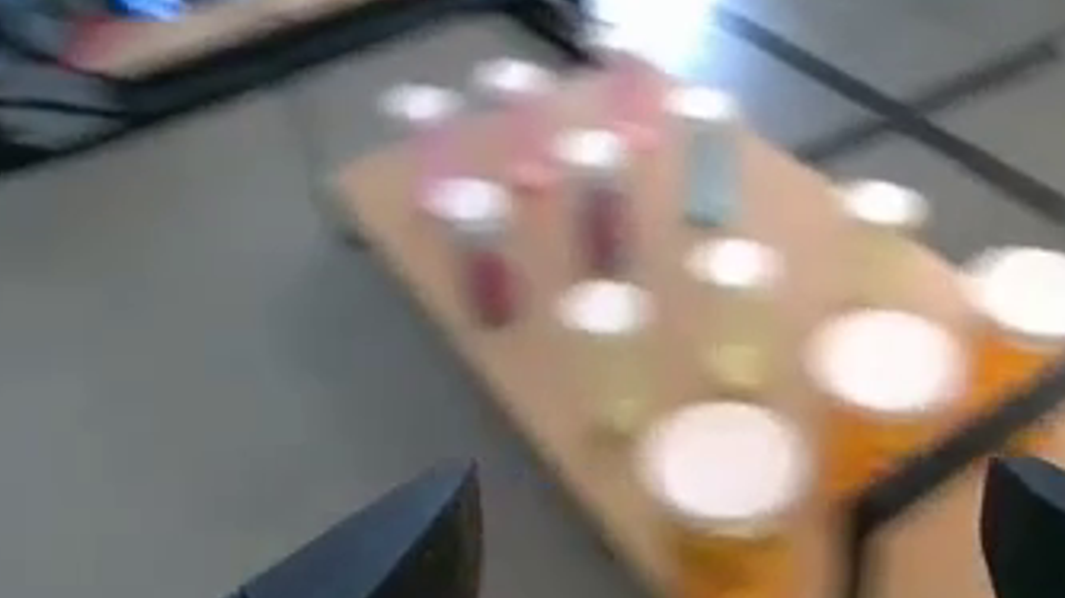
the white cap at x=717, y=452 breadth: 2.0 inches.
